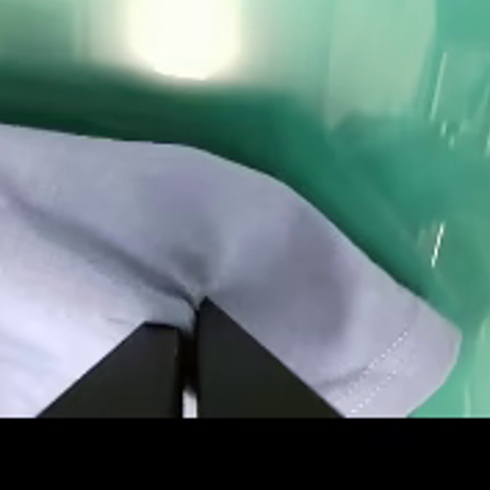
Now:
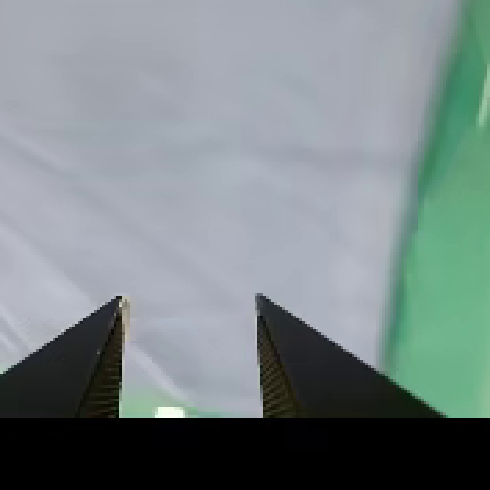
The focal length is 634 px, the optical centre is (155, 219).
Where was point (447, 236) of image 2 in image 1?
out of view
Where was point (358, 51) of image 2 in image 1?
out of view
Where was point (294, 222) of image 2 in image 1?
out of view
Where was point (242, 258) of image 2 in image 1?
out of view
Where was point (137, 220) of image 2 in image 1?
out of view
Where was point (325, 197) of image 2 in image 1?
out of view
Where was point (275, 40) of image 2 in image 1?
out of view
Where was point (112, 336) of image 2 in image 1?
on the gripper
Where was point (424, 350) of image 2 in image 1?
out of view
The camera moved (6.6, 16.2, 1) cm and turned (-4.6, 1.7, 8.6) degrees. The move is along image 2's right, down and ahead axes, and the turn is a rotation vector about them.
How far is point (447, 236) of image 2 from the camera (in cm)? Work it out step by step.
Match in image 1: out of view, so can't triangulate
Estimated depth ≈ 27.6 cm
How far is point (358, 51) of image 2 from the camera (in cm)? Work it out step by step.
Match in image 1: out of view, so can't triangulate
Estimated depth ≈ 25.7 cm
